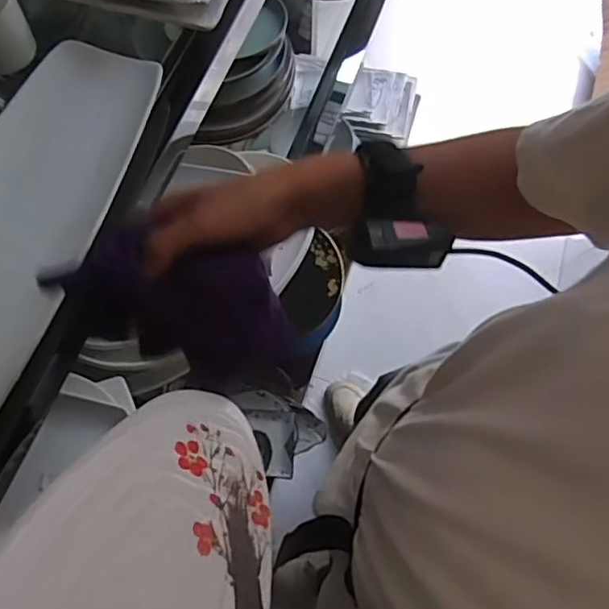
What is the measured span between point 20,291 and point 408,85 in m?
1.283

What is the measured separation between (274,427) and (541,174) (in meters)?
0.950

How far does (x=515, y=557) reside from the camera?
10.63 inches

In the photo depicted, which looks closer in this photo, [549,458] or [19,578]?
[19,578]

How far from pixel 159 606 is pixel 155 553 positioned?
0.021 meters

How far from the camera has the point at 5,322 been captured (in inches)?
18.71

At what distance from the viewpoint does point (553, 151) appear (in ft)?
1.132

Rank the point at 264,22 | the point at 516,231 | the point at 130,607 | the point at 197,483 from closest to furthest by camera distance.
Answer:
the point at 130,607, the point at 197,483, the point at 516,231, the point at 264,22

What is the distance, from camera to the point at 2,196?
51.0cm

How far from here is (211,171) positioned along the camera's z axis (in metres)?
0.832

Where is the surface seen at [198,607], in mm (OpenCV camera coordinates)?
(-48, 132, 266)

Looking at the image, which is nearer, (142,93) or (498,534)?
(498,534)

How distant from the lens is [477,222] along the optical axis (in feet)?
1.435

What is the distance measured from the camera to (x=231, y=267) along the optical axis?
393 millimetres

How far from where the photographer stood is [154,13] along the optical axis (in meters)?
0.558

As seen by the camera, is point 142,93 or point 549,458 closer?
point 549,458

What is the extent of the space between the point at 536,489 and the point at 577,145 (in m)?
0.185

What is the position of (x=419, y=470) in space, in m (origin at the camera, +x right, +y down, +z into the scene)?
(0.066, 0.097, 0.367)

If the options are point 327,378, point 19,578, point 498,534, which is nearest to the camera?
point 19,578

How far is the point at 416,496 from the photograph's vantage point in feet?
1.167

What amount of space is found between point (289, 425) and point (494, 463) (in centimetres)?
96.6

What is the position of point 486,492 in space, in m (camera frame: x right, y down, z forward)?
(0.084, 0.087, 0.298)

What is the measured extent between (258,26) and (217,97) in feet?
0.434
